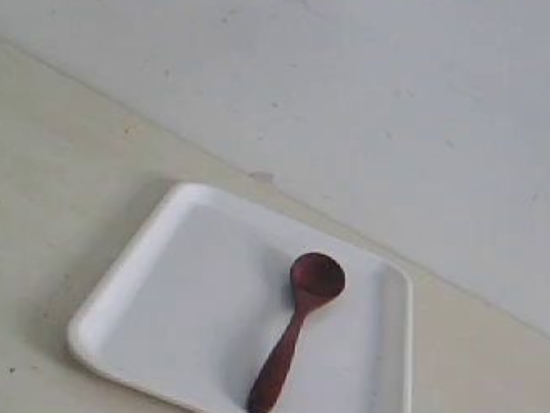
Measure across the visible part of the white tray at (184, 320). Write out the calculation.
True span ~ 19.5 cm
Edges: (116, 264), (411, 382)
Apparent span = sqrt((411 - 116)**2 + (382 - 264)**2) = 318 px
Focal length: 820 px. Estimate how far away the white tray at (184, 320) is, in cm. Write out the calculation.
Depth = focal length * true span / apparent span = 820 * 19.5 / 318 = 50.3 cm
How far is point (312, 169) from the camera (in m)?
0.69
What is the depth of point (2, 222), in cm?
49.9
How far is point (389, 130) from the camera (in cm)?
65.6
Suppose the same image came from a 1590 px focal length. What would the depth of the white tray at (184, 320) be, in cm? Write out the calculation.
Depth = focal length * true span / apparent span = 1590 * 19.5 / 318 = 97.5 cm
